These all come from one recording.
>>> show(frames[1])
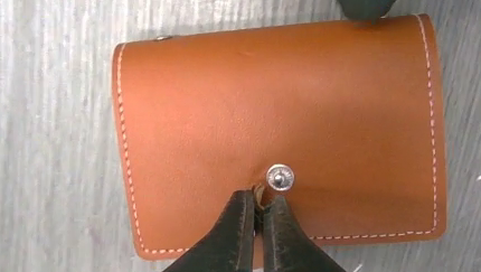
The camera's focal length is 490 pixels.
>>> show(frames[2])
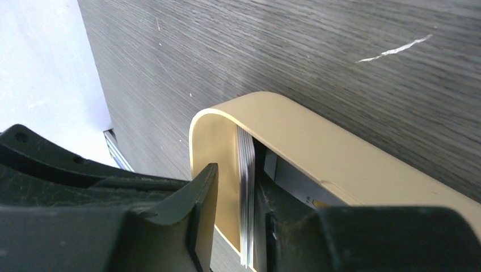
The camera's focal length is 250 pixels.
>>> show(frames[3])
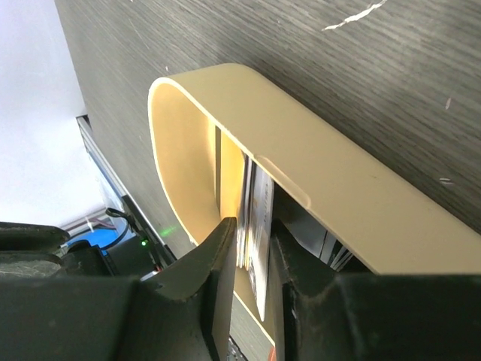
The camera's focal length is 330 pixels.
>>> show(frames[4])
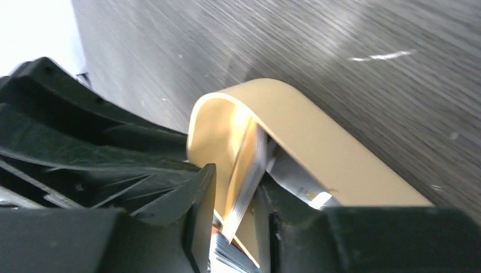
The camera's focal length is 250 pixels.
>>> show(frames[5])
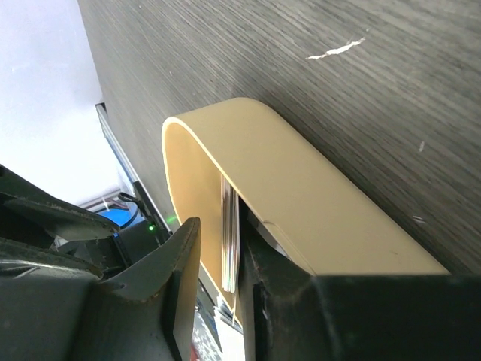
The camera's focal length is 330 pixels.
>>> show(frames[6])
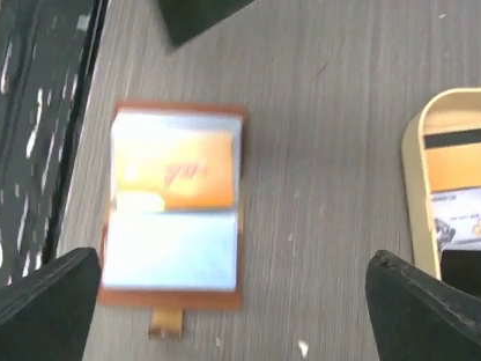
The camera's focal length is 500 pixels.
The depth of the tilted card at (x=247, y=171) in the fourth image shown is 4.8 in.
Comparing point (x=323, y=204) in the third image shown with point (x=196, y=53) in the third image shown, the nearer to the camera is point (x=323, y=204) in the third image shown.
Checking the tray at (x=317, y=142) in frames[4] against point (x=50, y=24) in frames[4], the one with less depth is the tray at (x=317, y=142) in frames[4].
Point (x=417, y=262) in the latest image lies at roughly 14.7 in from the camera.
